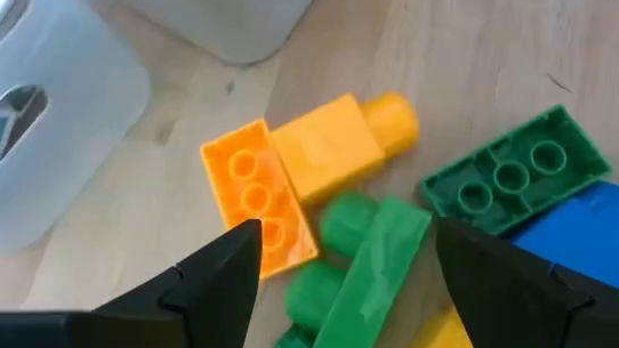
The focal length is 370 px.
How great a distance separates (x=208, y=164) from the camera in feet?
0.55

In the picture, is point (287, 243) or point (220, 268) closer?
point (220, 268)

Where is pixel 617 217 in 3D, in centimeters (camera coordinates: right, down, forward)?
(11.2, 1.6, 13.2)

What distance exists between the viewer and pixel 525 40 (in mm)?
176

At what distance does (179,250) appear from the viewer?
0.18 m

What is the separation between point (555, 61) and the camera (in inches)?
6.77

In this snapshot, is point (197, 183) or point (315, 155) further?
point (197, 183)

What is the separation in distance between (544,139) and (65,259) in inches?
9.24

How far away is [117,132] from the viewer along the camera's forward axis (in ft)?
0.66

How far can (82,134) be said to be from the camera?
18.7 centimetres

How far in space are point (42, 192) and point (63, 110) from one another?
0.05 meters

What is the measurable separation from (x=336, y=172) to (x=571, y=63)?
0.414ft

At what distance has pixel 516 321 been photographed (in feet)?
0.23

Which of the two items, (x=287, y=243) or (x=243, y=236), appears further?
(x=287, y=243)

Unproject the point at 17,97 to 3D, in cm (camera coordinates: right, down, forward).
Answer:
(-13.4, -3.5, 16.8)

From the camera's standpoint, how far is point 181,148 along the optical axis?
7.67 inches

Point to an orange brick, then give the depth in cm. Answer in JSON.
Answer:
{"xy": [260, 204], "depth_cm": 16.0}

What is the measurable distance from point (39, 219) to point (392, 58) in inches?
7.96

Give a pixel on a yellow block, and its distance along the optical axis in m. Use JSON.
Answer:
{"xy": [344, 144], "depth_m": 0.149}
